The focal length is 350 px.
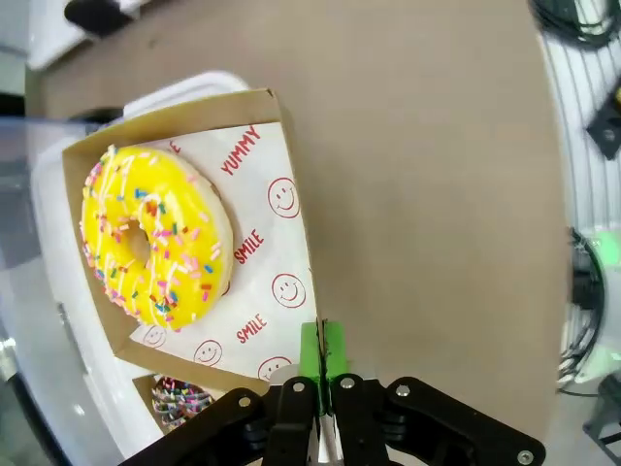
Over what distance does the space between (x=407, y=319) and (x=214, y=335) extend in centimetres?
18.2

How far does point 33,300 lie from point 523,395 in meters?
0.554

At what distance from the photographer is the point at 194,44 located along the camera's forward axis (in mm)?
282

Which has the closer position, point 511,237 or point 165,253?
point 165,253

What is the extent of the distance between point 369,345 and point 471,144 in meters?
0.196

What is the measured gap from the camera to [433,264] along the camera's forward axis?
282mm

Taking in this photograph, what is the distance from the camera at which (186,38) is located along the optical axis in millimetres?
282

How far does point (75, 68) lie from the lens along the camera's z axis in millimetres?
313

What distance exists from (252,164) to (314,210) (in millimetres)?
149

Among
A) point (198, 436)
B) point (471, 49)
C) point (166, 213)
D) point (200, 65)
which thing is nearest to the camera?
point (198, 436)

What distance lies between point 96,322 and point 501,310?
44.0 centimetres

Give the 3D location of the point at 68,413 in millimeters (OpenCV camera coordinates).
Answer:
(-309, 224, 333)

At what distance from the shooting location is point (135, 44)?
0.293 metres

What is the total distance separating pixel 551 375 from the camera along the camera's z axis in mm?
278

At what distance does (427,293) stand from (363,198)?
0.323 feet

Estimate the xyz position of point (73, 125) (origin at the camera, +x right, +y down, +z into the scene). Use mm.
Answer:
(-198, -94, 237)

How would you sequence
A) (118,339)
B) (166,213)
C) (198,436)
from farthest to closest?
(118,339) → (166,213) → (198,436)

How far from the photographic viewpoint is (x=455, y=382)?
0.298 meters

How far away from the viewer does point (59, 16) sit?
29.7 centimetres

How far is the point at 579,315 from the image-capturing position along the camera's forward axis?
0.374 meters

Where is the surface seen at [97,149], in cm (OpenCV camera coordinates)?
(-11.6, -4.8, 16.3)

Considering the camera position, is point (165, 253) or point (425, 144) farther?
point (425, 144)
